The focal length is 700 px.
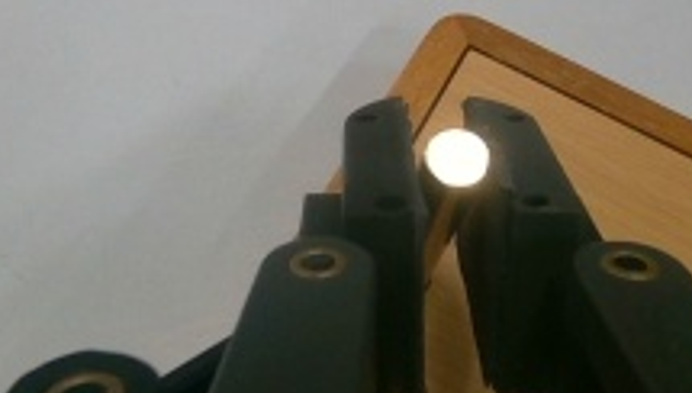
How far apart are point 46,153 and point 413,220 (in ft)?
0.262

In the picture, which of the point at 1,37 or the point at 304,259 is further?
the point at 1,37

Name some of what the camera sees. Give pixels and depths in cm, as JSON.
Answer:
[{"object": "small peg", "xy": [452, 159], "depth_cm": 9.0}]

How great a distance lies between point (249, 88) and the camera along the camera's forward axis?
147 millimetres

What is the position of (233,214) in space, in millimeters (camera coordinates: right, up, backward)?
(-21, -3, -134)

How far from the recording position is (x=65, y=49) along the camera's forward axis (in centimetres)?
14.0

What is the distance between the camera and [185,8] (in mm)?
152

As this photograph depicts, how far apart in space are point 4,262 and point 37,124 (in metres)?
0.027

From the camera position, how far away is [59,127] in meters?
0.133

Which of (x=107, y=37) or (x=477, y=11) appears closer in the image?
(x=107, y=37)

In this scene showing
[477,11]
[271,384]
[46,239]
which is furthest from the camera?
[477,11]

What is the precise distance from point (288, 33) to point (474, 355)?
0.082m

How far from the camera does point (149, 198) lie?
0.431 ft

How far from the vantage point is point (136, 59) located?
14.3 centimetres

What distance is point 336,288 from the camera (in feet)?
0.237

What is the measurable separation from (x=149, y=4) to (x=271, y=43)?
2.7 centimetres

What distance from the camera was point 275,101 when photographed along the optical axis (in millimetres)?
148

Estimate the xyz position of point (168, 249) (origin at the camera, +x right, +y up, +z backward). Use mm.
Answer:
(-32, -9, -128)
